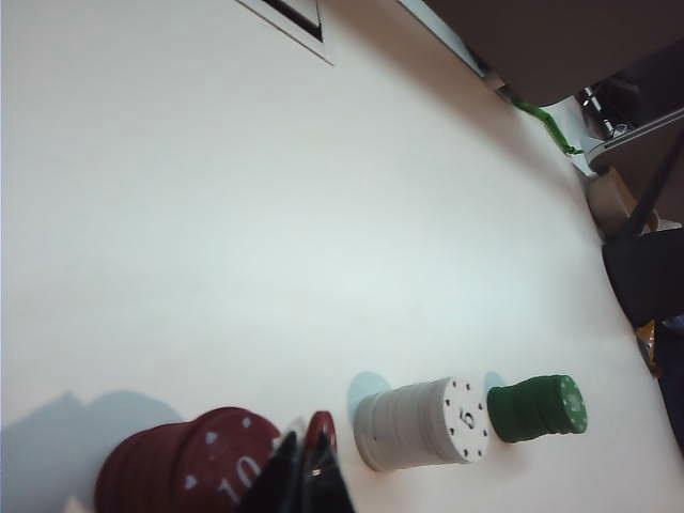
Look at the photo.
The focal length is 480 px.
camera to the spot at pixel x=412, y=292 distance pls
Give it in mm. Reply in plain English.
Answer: The range from the camera to the spot at pixel x=412, y=292 is 331 mm.
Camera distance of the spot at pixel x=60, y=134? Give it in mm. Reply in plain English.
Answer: The z-distance from the camera to the spot at pixel x=60, y=134 is 187 mm.
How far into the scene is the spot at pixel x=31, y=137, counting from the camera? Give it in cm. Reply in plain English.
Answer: From where the picture was taken, the spot at pixel x=31, y=137 is about 17.8 cm away.
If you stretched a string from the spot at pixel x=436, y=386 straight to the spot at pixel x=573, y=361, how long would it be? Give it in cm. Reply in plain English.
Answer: The 3D distance between the spot at pixel x=436, y=386 and the spot at pixel x=573, y=361 comes to 35.4 cm.
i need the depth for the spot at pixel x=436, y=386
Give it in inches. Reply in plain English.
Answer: The spot at pixel x=436, y=386 appears at a camera distance of 9.0 in.
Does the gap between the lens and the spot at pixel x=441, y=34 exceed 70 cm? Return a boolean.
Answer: False
